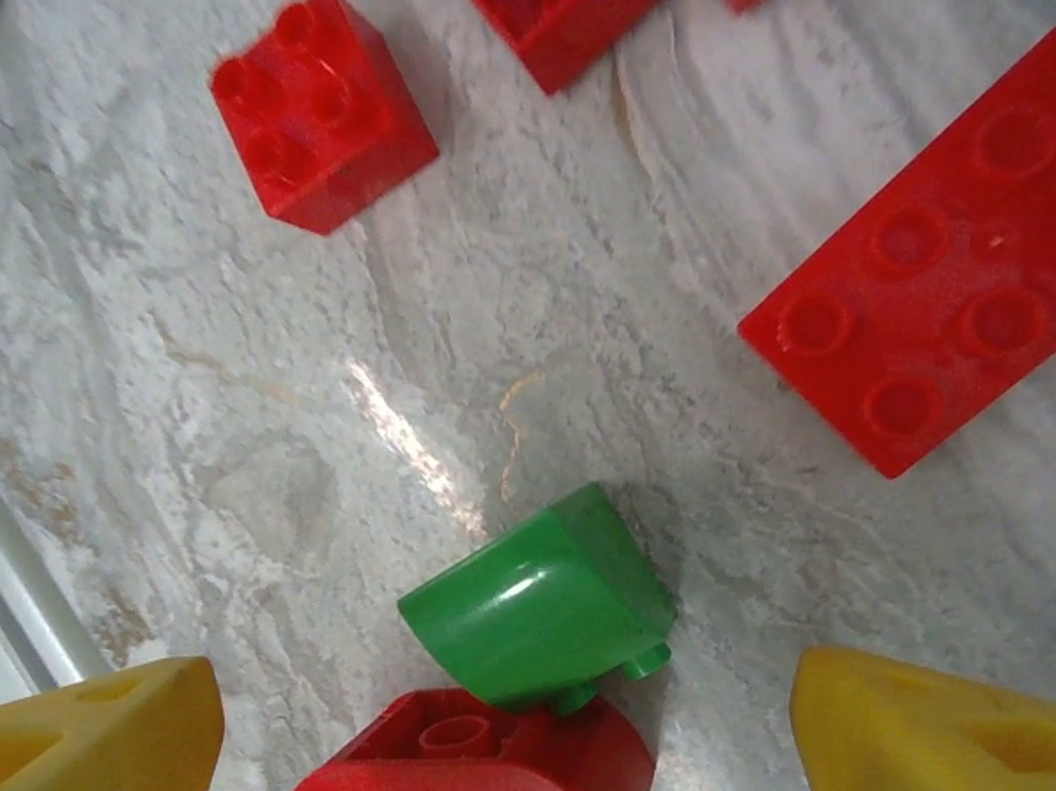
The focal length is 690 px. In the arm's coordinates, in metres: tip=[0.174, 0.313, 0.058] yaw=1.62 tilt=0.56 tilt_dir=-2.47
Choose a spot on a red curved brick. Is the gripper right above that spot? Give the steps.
Red curved brick: at (471, 786)
Spot straight below the gripper: (546, 646)
Gap right in the picture ≈ -0.010 m
Gap up in the picture ≈ -0.021 m
Picture right, in the arm's axes = (cos(yaw), sin(yaw)) = (cos(1.62), sin(1.62)) = (-0.049, 0.999)
Picture up, in the arm's axes = (-sin(yaw), cos(yaw)) = (-0.999, -0.049)
Move = gap right × picture right + gap up × picture up = -0.010 × (-0.049, 0.999) + (-0.021) × (-0.999, -0.049) = (0.021, -0.009) m
Target = tip + move = (0.174, 0.313) + (0.021, -0.009) = (0.195, 0.304) m
Distance to move = √(0.021² + (-0.009)²) = 0.023 m
Lined up (within 0.02 m)? 0.023 ≥ 0.02, so no
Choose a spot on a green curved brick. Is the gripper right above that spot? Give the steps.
Green curved brick: at (542, 604)
Spot straight below the gripper: (546, 646)
Gap right in the picture ≈ -0.001 m
Gap up in the picture ≈ 0.007 m
Picture right, in the arm's axes = (cos(yaw), sin(yaw)) = (cos(1.62), sin(1.62)) = (-0.049, 0.999)
Picture up, in the arm's axes = (-sin(yaw), cos(yaw)) = (-0.999, -0.049)
Move = gap right × picture right + gap up × picture up = -0.001 × (-0.049, 0.999) + 0.007 × (-0.999, -0.049) = (-0.007, -0.001) m
Target = tip + move = (0.174, 0.313) + (-0.007, -0.001) = (0.167, 0.312) m
Distance to move = √((-0.007)² + (-0.001)²) = 0.007 m
Lined up (within 0.02 m)? 0.007 < 0.02, so yes
